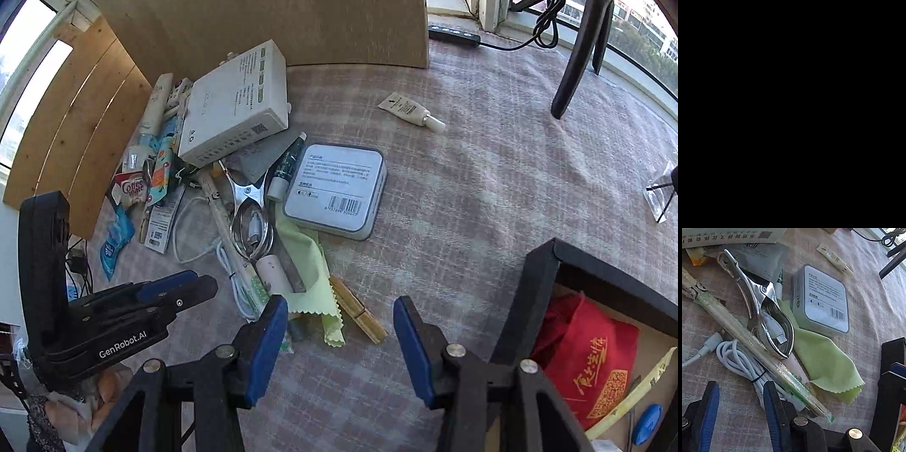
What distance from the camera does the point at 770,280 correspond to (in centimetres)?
15.6

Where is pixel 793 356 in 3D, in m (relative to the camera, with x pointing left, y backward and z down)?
(0.000, -0.164, 0.015)

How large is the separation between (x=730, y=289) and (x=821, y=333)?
0.105 m

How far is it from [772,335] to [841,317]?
0.297ft

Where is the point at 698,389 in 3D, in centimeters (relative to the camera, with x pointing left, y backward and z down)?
(7.5, -13.0, 4.1)

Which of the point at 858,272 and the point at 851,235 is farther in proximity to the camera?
the point at 851,235

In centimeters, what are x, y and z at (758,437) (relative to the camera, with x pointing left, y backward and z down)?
(2.8, -15.1, 9.0)

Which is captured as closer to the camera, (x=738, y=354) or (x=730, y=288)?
(x=738, y=354)

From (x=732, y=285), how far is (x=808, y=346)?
0.094 m

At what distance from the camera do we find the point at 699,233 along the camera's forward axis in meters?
0.115

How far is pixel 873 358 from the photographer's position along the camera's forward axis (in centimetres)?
26.7

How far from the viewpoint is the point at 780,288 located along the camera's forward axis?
18.0 centimetres

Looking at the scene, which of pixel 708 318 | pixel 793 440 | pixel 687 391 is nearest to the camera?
pixel 793 440

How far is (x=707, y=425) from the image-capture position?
0.244ft

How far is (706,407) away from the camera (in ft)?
0.272

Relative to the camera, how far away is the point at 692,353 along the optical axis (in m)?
0.132

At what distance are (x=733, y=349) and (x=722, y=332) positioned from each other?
2.2 cm

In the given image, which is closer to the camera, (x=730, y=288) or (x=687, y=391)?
(x=687, y=391)

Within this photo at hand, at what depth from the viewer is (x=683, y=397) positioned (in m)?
0.122

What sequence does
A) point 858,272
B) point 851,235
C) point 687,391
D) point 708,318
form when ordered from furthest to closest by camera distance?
point 851,235 → point 858,272 → point 708,318 → point 687,391

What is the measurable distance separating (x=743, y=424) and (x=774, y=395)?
0.070 m

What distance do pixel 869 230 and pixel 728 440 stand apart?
1.697 feet

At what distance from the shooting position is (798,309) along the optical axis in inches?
7.00
